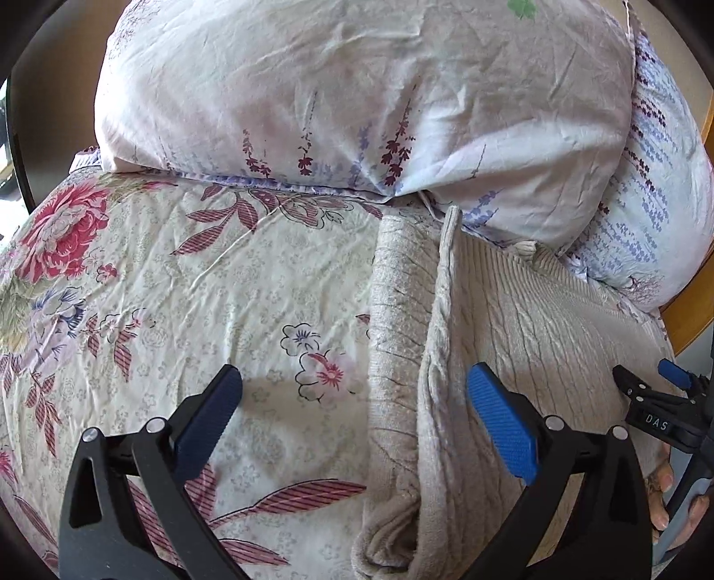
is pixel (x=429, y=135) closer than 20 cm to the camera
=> Yes
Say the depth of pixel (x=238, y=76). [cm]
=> 11.6 cm
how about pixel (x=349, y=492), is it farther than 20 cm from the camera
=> No
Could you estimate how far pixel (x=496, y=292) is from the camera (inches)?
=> 7.0 in
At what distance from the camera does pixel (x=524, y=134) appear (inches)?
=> 5.6 in
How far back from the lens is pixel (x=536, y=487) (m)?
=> 0.041 m
